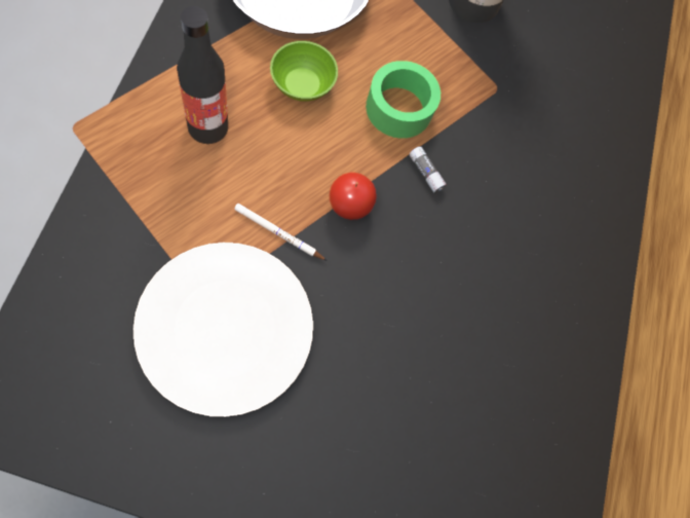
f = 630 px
What is the true 3D distance from the plate at x=223, y=329 to the bowl at x=303, y=70? Tell me briefly. Answer: Looks like 42 cm.
How far does the bowl at x=303, y=70 lie from the point of view of this shot? Answer in a sentence. Answer: Its depth is about 97 cm.
What's the range from the camera to the pen at x=278, y=231? Answer in a sentence. Answer: That's 86 cm.
Depth of the point at x=211, y=79 from the viewer? Answer in a sentence. Answer: I'd estimate 77 cm.
